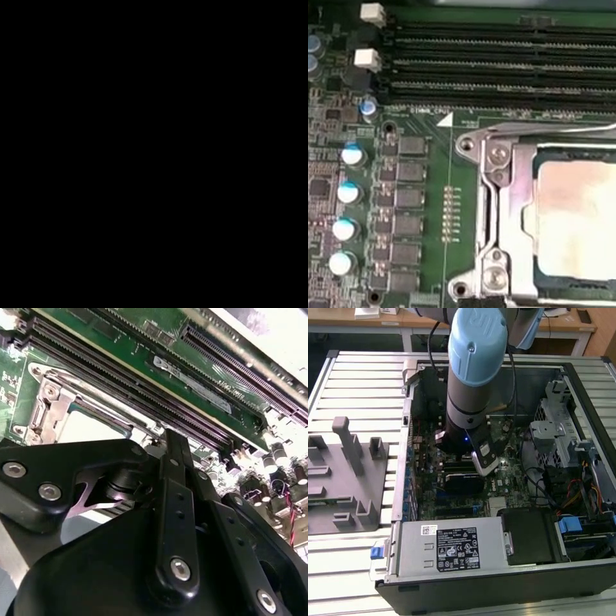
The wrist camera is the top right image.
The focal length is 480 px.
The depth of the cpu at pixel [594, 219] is 17.9 cm.
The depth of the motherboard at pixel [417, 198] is 18.2 cm.
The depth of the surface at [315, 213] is 18.7 cm.
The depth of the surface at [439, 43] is 20.1 cm.
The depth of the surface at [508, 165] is 18.7 cm.
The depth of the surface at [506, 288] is 17.5 cm.
